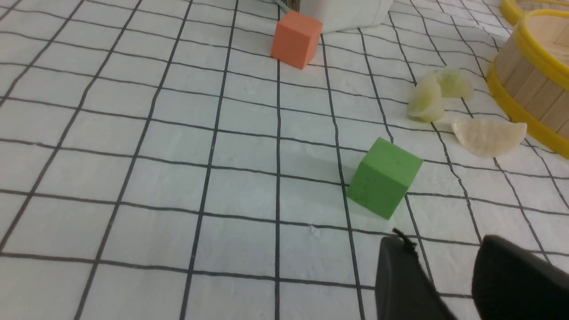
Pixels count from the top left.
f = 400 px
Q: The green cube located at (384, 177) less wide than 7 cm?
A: yes
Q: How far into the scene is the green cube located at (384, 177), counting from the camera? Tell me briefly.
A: The green cube located at (384, 177) lies at roughly 26 cm from the camera.
